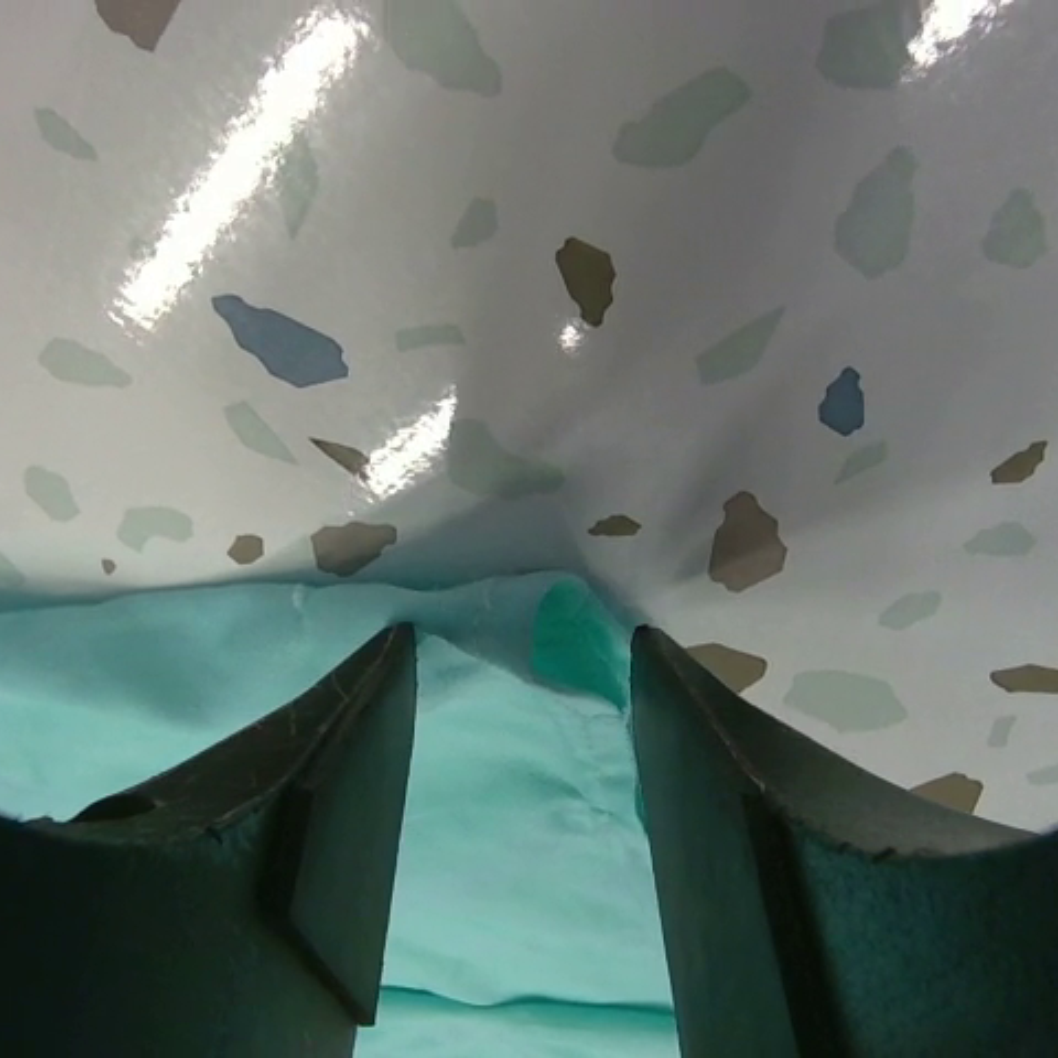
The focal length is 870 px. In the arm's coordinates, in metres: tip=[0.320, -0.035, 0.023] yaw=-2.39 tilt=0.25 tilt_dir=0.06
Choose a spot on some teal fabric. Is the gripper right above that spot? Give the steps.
Teal fabric: pixel (34, 710)
Going straight down, the gripper lands at: (534, 595)
Error right in the image ~ -0.113 m
Error up in the image ~ -0.046 m
Image right, in the arm's axes = (cos(yaw), sin(yaw)) = (cos(-2.39), sin(-2.39)) = (-0.731, -0.683)
Image up, in the arm's axes = (-sin(yaw), cos(yaw)) = (0.683, -0.731)
Move = error right * image right + error up * image up = -0.113 * (-0.731, -0.683) + (-0.046) * (0.683, -0.731) = (0.051, 0.111) m
Goal = tip + move = (0.320, -0.035) + (0.051, 0.111) = (0.371, 0.076) m
Distance to move = sqrt(0.051**2 + 0.111**2) = 0.122 m
Lined up (within 0.02 m)? 0.122 >= 0.02, so no
